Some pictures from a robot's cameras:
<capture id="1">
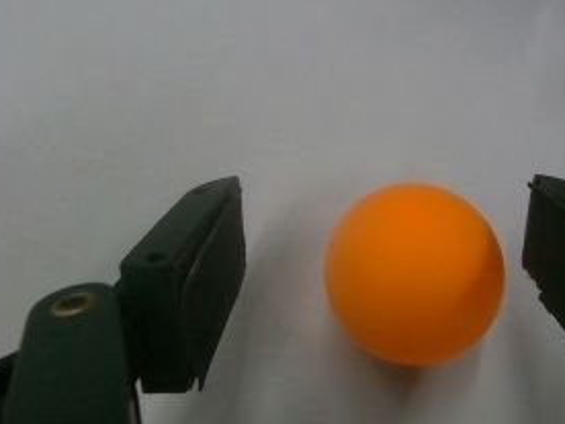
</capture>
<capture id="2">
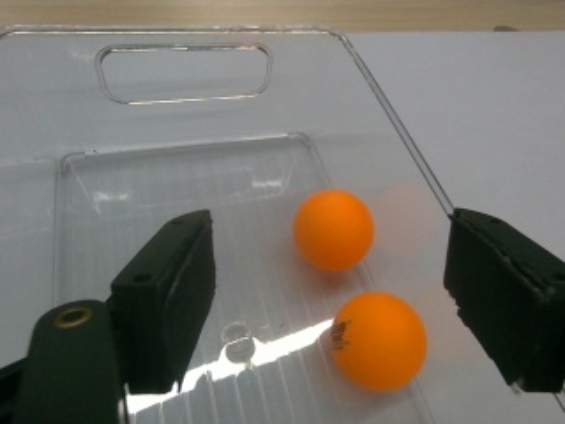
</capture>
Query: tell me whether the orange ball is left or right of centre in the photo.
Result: right
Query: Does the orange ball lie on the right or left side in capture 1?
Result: right
